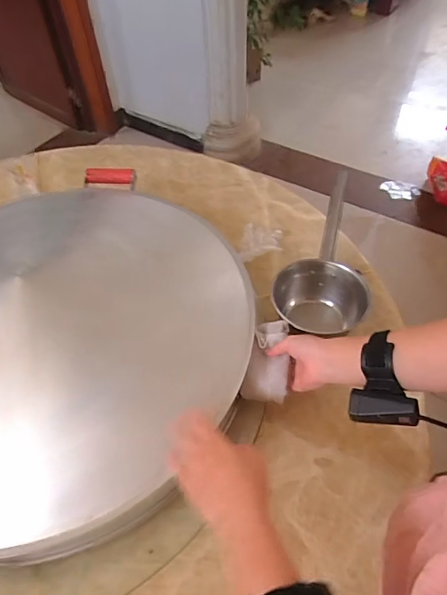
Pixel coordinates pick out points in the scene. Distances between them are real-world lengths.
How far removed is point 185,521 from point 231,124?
2130 millimetres

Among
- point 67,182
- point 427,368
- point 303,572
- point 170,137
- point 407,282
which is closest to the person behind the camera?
point 427,368

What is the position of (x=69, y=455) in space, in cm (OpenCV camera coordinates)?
(-20.1, 20.6, 56.0)

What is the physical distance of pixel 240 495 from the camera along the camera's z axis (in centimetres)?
38.3

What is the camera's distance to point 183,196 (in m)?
1.01

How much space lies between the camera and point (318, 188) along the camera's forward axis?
218.0 centimetres

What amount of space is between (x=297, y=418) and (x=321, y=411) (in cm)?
3.8

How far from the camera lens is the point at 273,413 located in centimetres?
65.4

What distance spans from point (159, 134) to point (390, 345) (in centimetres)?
221.0

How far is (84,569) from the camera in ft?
1.81

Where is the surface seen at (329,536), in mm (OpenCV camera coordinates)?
(137, 309, 555)

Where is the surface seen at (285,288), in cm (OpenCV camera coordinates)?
(11.6, -1.6, 81.1)

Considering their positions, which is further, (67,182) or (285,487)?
(67,182)

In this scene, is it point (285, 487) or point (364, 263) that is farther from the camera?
point (364, 263)

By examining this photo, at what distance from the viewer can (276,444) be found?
2.079ft

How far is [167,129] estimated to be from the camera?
2.38 metres

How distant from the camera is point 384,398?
1.511 feet

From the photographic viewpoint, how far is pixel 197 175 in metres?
1.05

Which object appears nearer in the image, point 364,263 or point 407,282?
point 364,263

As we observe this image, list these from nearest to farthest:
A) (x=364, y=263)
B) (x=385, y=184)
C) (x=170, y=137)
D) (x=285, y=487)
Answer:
(x=285, y=487), (x=364, y=263), (x=385, y=184), (x=170, y=137)

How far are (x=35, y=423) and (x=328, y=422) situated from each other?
411 millimetres

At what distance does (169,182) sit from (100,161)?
0.20 meters
